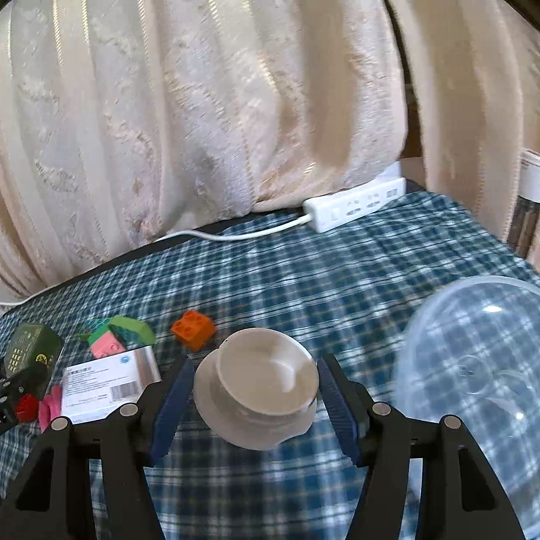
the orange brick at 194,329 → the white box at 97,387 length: 11 cm.
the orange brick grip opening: 4 cm.
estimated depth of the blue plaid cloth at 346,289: 25 cm.
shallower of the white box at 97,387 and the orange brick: The white box.
